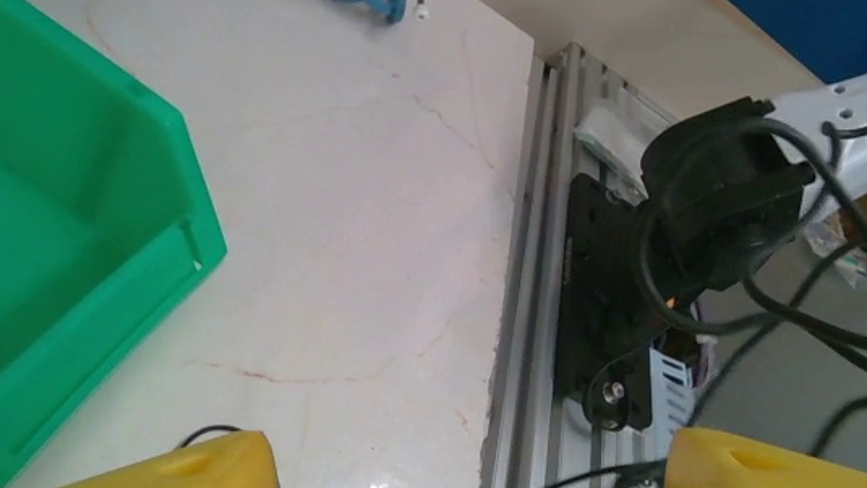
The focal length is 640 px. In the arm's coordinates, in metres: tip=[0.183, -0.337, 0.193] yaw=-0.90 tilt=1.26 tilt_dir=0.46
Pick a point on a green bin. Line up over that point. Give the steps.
Green bin: at (104, 357)
Going straight down, the gripper lands: below the image
Offset right in the image: about -0.053 m
Offset up in the image: about 0.071 m
Image right, in the arm's axes = (cos(yaw), sin(yaw)) = (cos(-0.90), sin(-0.90)) = (0.622, -0.783)
Image up, in the arm's axes = (-sin(yaw), cos(yaw)) = (0.783, 0.622)
Move = offset right * image right + offset up * image up = -0.053 * (0.622, -0.783) + 0.071 * (0.783, 0.622) = (0.023, 0.086) m
Goal = tip + move = (0.183, -0.337) + (0.023, 0.086) = (0.206, -0.251) m
Length of the move = sqrt(0.023^2 + 0.086^2) = 0.089 m
Lined up before moving (within 0.02 m)? 0.089 >= 0.02, so no
